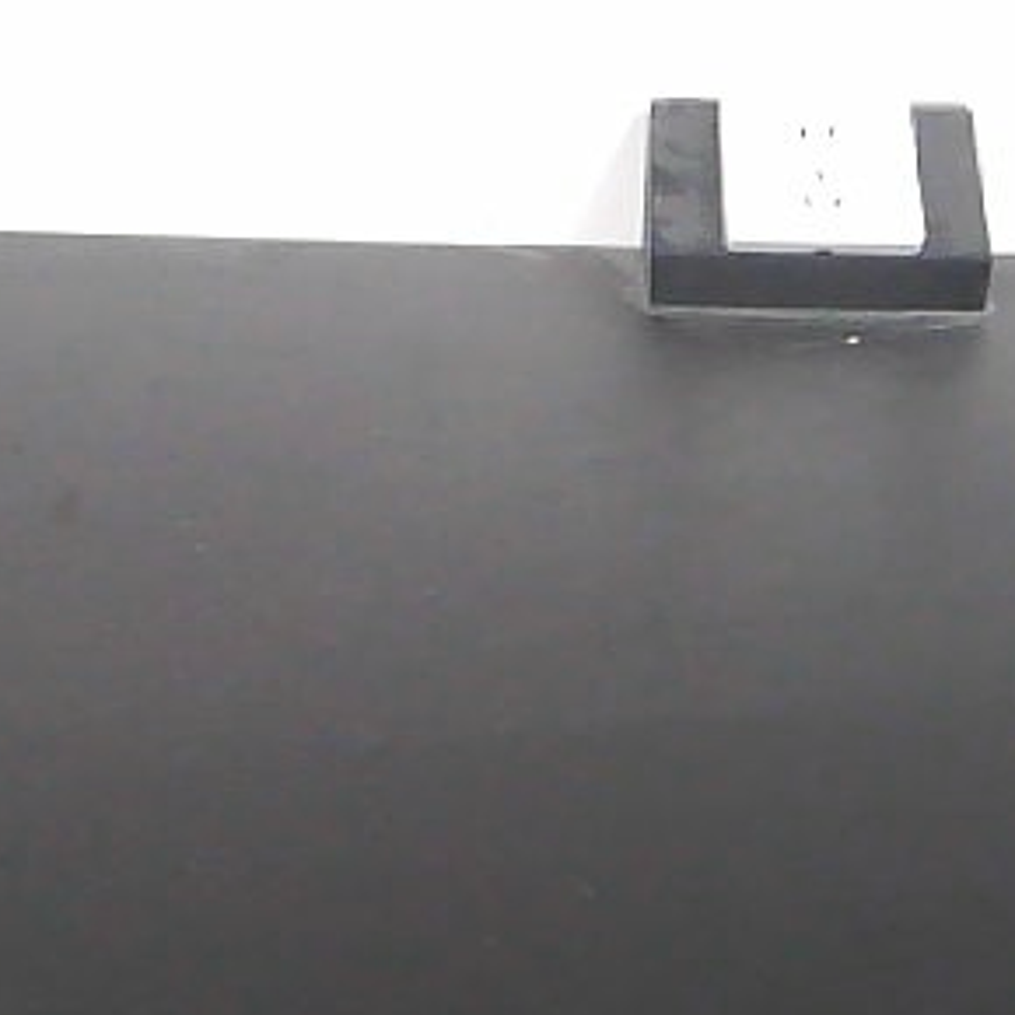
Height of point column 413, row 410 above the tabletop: 0.0 cm.
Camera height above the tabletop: 23.8 cm.
